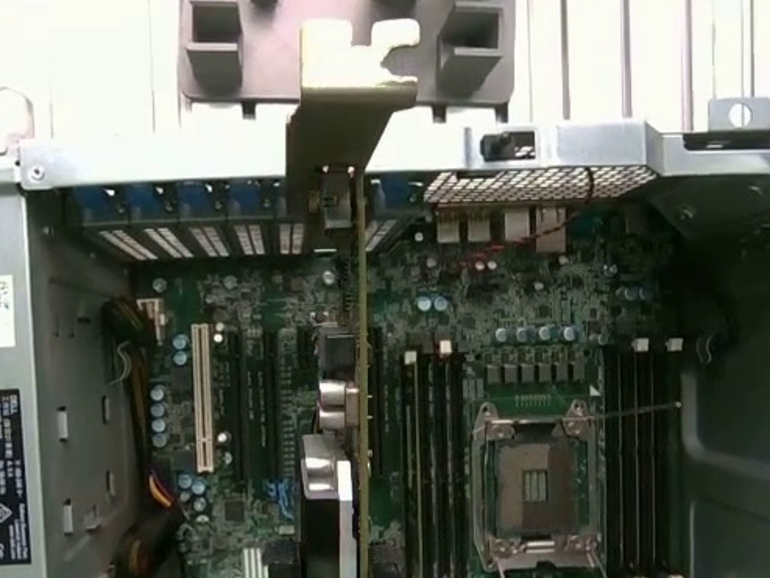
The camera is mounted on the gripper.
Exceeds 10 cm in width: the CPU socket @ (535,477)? nope
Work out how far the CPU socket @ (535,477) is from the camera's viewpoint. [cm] 37.0 cm
